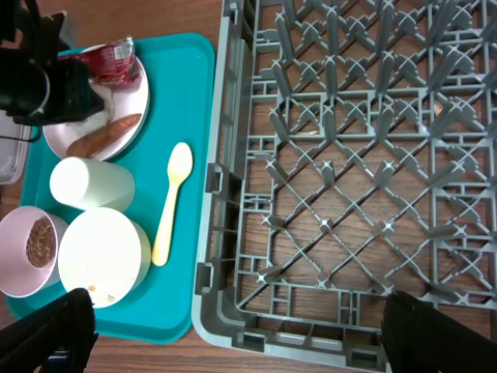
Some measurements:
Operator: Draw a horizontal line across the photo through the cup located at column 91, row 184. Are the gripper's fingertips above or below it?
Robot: Below.
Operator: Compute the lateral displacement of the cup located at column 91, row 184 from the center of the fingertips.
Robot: Left: 17.1 cm.
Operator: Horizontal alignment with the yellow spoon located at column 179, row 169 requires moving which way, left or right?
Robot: Left.
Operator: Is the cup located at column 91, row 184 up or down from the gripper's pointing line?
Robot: Down.
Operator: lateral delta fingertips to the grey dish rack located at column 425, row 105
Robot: Right: 20.5 cm.
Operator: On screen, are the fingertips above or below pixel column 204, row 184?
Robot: Below.
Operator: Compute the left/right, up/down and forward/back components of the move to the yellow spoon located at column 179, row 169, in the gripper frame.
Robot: Left: 7.7 cm, down: 9.2 cm, forward: 33.4 cm.
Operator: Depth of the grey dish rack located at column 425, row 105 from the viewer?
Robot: 36.7 cm.
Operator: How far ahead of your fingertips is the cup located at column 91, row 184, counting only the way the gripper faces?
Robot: 28.2 cm.
